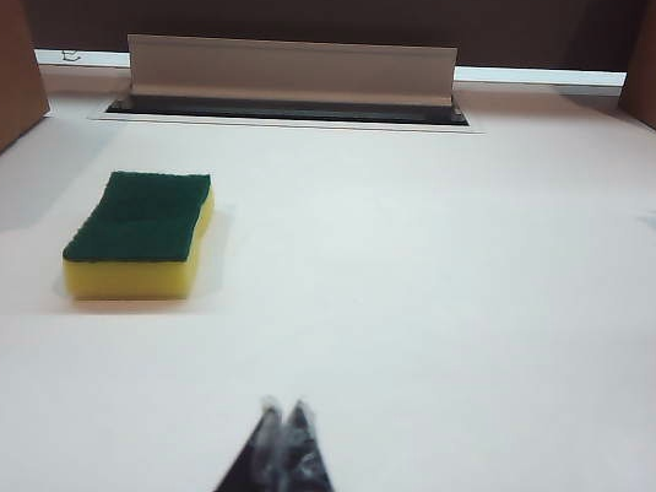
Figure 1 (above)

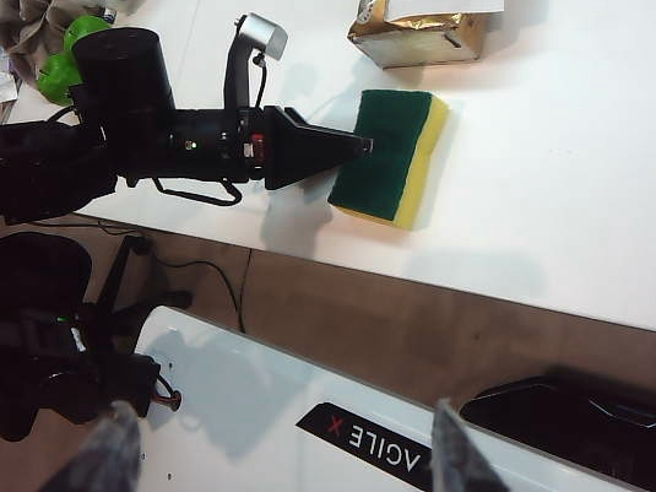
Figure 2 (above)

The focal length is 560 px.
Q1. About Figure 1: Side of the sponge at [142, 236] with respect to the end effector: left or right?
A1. Left

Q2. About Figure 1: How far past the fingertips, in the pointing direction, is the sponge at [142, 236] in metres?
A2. 0.210 meters

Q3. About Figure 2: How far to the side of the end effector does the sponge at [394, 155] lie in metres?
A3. 0.043 meters right

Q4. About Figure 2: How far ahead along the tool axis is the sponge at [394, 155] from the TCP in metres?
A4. 0.320 meters

